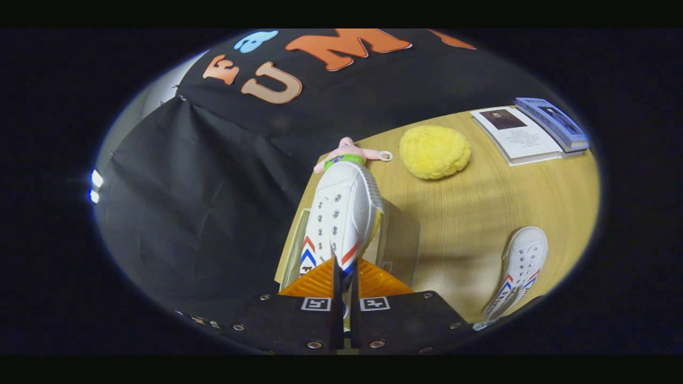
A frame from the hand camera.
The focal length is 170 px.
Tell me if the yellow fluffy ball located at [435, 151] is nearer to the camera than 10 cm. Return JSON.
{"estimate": false}
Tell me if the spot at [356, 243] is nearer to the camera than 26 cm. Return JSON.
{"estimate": true}
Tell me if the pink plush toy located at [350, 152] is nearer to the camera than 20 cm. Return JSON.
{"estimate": false}
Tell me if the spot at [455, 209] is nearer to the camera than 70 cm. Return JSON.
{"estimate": true}
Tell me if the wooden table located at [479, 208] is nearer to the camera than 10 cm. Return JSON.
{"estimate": false}
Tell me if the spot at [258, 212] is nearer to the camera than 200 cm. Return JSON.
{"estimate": true}
